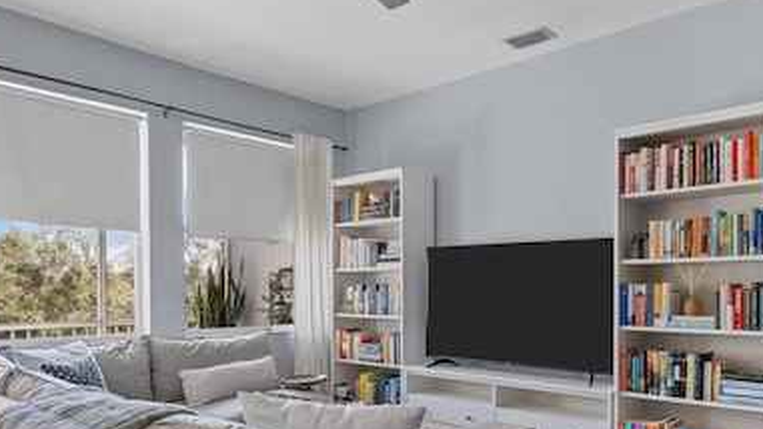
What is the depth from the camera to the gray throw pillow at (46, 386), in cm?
214.1
